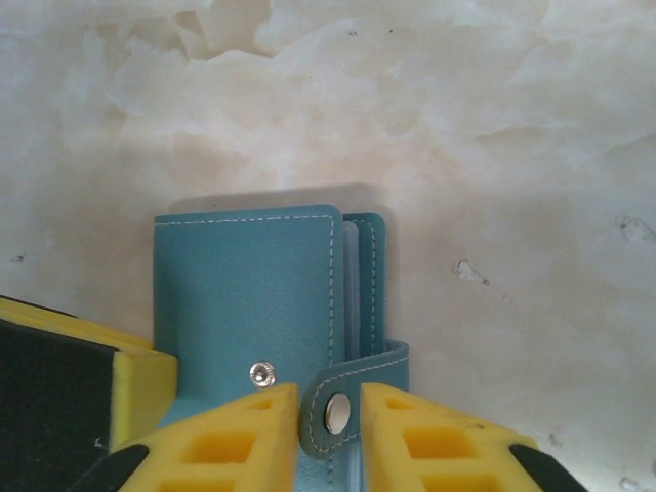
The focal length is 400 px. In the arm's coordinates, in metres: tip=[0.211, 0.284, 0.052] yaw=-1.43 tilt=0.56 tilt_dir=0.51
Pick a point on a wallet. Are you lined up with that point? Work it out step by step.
Wallet: at (242, 298)
Spot straight below the gripper: (330, 402)
Gap right in the picture ≈ -0.033 m
Gap up in the picture ≈ 0.023 m
Picture right, in the arm's axes = (cos(yaw), sin(yaw)) = (cos(-1.43), sin(-1.43)) = (0.140, -0.990)
Picture up, in the arm's axes = (-sin(yaw), cos(yaw)) = (0.990, 0.140)
Move = gap right × picture right + gap up × picture up = -0.033 × (0.140, -0.990) + 0.023 × (0.990, 0.140) = (0.018, 0.036) m
Target = tip + move = (0.211, 0.284) + (0.018, 0.036) = (0.229, 0.320) m
Distance to move = √(0.018² + 0.036²) = 0.040 m
Lined up (within 0.02 m)? 0.040 ≥ 0.02, so no
